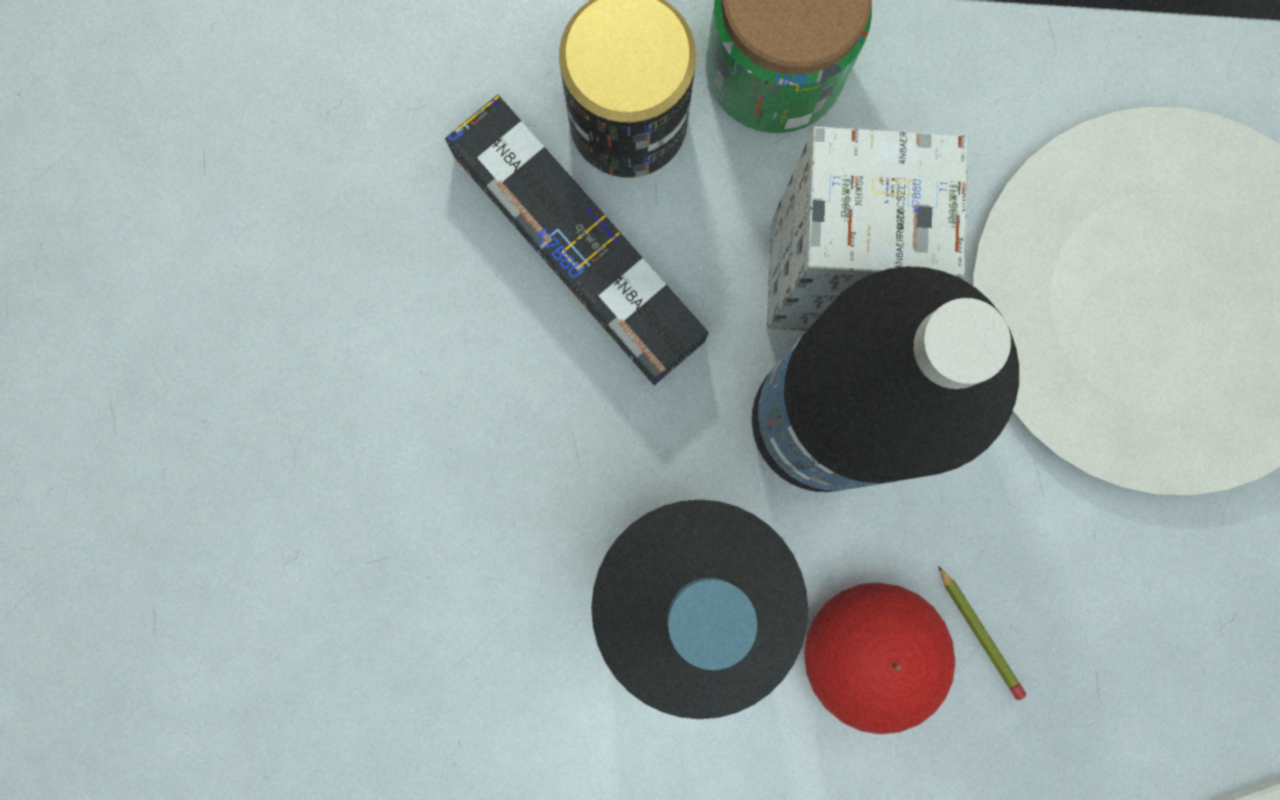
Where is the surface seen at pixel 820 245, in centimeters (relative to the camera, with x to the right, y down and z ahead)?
(8.5, -7.3, 54.9)

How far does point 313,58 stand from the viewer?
0.738 m

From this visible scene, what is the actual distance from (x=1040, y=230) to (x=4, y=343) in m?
0.640

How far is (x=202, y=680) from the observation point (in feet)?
2.286

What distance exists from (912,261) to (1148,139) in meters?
0.273

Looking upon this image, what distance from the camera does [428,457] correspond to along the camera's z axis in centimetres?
71.2

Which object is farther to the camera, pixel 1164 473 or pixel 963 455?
pixel 1164 473

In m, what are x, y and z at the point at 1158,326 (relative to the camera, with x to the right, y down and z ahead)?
(0.319, -0.045, 0.719)

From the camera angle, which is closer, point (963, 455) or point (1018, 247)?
point (963, 455)

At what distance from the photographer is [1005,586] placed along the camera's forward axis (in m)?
0.705

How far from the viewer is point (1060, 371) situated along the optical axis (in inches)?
28.02

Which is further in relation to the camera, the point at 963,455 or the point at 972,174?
the point at 972,174

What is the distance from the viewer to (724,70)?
0.677 m

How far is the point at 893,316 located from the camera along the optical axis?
44.6 centimetres

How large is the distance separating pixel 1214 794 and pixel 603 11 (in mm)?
574

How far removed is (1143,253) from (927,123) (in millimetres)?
155

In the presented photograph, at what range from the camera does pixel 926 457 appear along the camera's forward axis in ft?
1.532
